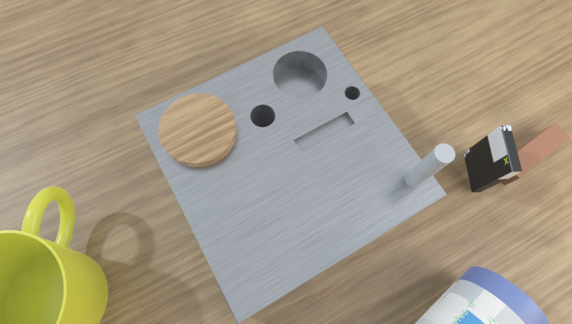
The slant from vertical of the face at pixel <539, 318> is 71 deg.
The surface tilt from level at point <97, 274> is 85 deg.
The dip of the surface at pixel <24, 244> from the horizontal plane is 85 deg.
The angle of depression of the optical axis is 71 deg.
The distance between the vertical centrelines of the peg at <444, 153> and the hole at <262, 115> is 5 inches.
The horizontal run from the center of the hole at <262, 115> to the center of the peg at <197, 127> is 2 inches.
